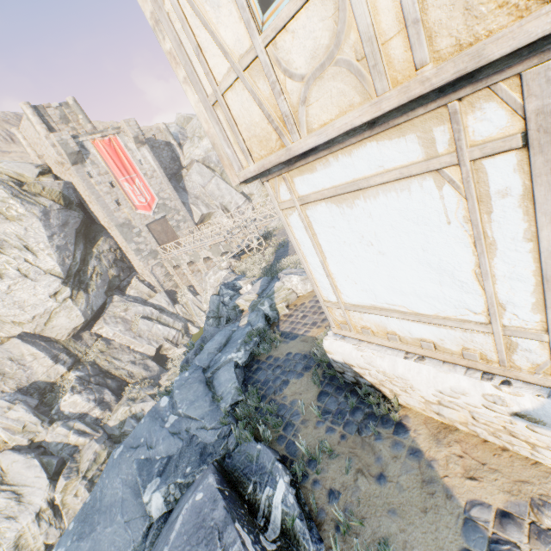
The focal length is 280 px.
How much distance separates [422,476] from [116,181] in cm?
3461

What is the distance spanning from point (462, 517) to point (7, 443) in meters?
27.2

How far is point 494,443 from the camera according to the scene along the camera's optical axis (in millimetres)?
3396

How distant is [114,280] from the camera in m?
29.2

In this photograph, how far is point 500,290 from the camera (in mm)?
2582

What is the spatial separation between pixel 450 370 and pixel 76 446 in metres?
25.1

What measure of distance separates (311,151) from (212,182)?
3854 cm

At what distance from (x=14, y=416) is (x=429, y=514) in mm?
26144

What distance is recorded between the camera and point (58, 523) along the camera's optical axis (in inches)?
640

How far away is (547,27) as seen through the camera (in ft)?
4.66

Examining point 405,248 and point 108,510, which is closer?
point 405,248

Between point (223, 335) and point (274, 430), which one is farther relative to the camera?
point (223, 335)

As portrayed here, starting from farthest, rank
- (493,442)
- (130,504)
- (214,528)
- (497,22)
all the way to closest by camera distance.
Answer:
(130,504) > (493,442) > (214,528) > (497,22)

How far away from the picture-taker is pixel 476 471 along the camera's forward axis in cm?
325

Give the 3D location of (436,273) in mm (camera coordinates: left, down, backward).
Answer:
(-1719, -23, -2934)

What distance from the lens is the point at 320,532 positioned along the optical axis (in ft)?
11.2

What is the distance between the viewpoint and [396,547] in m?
3.00

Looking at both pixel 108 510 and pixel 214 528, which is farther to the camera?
pixel 108 510

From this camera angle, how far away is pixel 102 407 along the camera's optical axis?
2164 cm

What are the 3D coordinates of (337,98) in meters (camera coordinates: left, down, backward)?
(-0.54, -1.55, -2.41)

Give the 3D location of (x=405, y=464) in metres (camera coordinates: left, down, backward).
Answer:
(-1.71, 2.49, -3.63)

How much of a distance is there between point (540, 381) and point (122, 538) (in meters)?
5.98

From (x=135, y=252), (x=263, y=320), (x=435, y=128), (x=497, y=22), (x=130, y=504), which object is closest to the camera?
(x=497, y=22)
